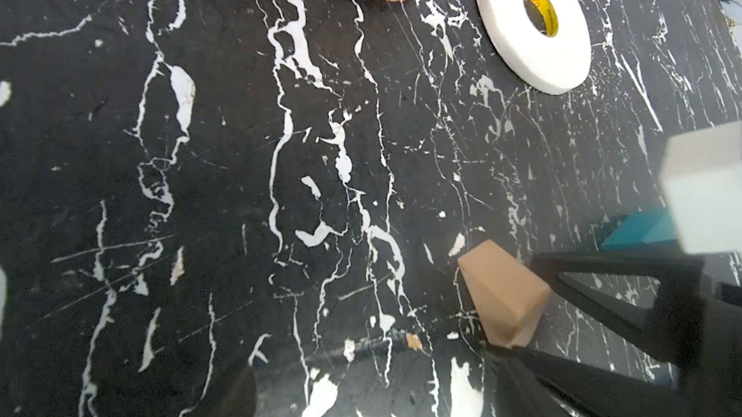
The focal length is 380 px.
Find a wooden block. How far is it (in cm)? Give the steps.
Location: (510, 292)
Endpoints: (475, 305), (541, 279)
Apparent size = sqrt((541 - 475)^2 + (305 - 279)^2) = 71 px
True size ≈ 3.5 cm
Depth = focal length * true size / apparent size = 380 * 3.5 / 71 = 18.7 cm
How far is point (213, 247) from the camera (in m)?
0.145
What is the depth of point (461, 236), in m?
0.207
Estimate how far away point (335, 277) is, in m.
0.166
